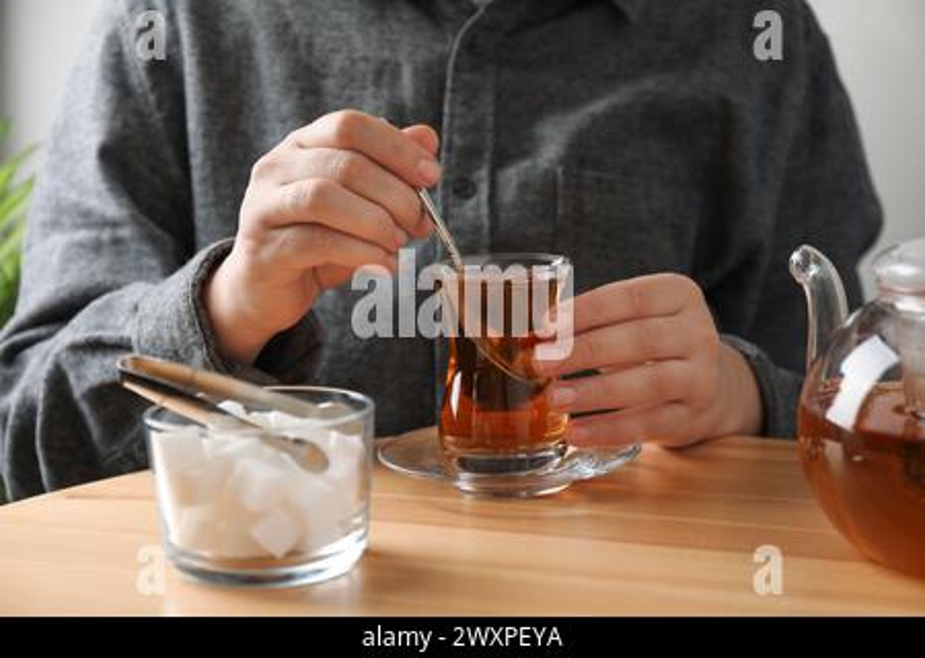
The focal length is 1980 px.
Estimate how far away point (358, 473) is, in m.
0.729
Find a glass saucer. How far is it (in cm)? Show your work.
Position in the image: (506, 484)
Opposite edges: (379, 459), (630, 461)
Size in pixels = sqrt((630 - 379)^2 + (461 - 459)^2) = 251 px
True size ≈ 10.8 cm
Distance = focal length * true size / size in pixels = 1980 * 10.8 / 251 = 85.2 cm
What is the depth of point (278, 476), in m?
0.705
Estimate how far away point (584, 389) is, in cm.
85.7
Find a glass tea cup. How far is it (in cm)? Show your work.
Position in the image: (502, 362)
Opposite edges: (494, 482), (510, 253)
Size in pixels = sqrt((510 - 494)^2 + (482 - 253)^2) = 230 px
True size ≈ 9.7 cm
Distance = focal length * true size / size in pixels = 1980 * 9.7 / 230 = 83.5 cm
